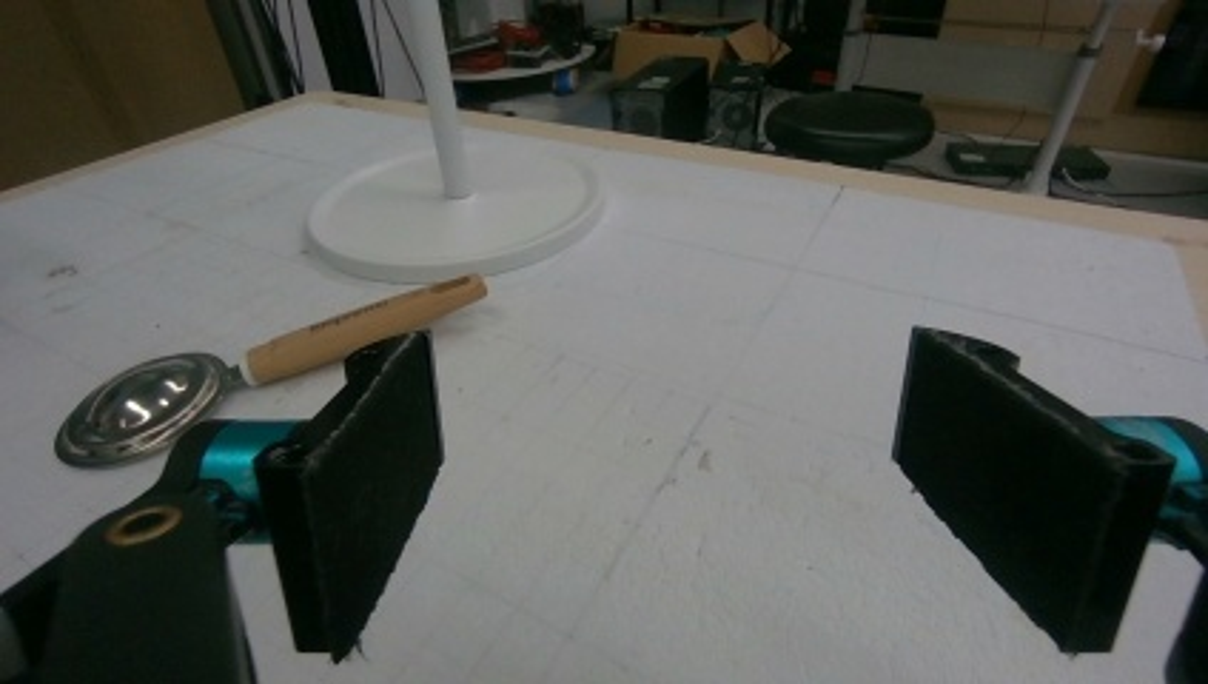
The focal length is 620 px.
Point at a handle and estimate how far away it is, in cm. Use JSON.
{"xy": [317, 346], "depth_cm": 30.1}
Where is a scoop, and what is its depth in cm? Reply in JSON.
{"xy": [158, 397], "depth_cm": 28.6}
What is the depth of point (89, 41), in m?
1.506
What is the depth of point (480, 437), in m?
0.265
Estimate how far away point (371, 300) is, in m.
0.357
